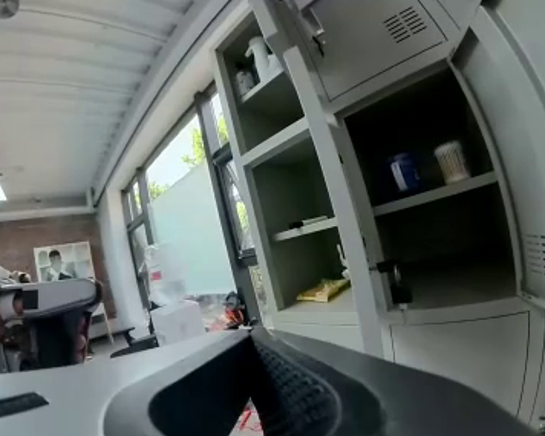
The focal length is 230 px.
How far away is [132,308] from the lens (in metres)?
3.281

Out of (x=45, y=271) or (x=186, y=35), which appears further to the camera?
(x=45, y=271)

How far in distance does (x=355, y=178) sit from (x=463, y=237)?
0.442 meters

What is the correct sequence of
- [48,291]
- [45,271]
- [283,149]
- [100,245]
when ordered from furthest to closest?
[100,245], [45,271], [283,149], [48,291]

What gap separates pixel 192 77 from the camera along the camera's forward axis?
5.537 ft

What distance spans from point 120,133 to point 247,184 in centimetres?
263.3

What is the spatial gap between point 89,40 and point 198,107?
1062 mm

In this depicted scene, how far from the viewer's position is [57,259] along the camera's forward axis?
3.088 metres

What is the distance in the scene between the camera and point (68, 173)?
9.360ft

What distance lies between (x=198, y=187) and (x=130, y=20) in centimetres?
153.0

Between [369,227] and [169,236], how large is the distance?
2647mm

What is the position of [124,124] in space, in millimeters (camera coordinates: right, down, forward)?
(-1670, -1078, 2235)

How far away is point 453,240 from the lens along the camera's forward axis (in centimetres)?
60.2

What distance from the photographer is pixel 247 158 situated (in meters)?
0.630

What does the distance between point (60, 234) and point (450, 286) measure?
16.736 ft

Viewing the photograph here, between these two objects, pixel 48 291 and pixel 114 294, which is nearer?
pixel 48 291

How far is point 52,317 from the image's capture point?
0.163m

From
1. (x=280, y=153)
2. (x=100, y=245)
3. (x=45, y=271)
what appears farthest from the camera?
(x=100, y=245)

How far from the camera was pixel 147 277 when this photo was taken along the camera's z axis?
1.490m

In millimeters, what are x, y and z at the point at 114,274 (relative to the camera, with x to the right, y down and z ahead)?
(-2770, 1007, 3480)

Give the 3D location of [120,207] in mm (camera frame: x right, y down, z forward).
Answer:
(-2586, -185, 3465)

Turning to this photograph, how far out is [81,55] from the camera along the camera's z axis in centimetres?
128.4

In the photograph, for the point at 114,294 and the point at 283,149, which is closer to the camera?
the point at 283,149
